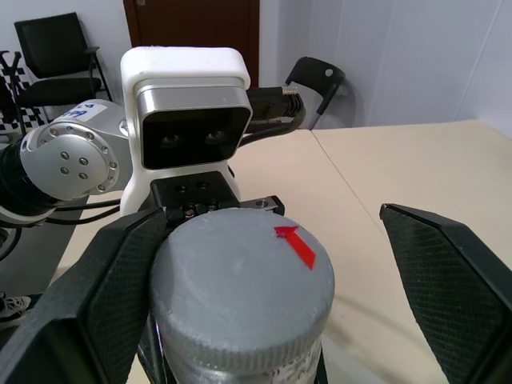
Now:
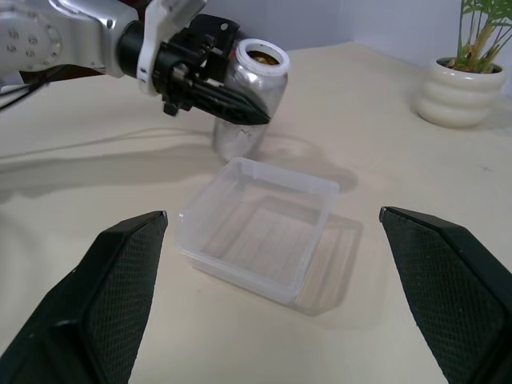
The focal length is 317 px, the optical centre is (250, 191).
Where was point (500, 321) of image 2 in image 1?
on the gripper
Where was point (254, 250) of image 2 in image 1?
out of view
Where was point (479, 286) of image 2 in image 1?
on the gripper
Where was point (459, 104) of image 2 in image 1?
out of view
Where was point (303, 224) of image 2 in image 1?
out of view
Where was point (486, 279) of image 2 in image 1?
on the gripper
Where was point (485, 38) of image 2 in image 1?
out of view
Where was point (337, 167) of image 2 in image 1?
hidden
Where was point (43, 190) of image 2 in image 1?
hidden
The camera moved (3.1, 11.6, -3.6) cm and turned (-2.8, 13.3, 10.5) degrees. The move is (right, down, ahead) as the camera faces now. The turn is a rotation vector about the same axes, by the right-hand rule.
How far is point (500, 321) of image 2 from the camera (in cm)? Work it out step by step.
Match in image 1: it moves with the camera, so can't triangulate
Depth ≈ 5.6 cm
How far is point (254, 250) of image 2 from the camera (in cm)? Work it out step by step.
Match in image 1: out of view, so can't triangulate
Depth ≈ 28.4 cm
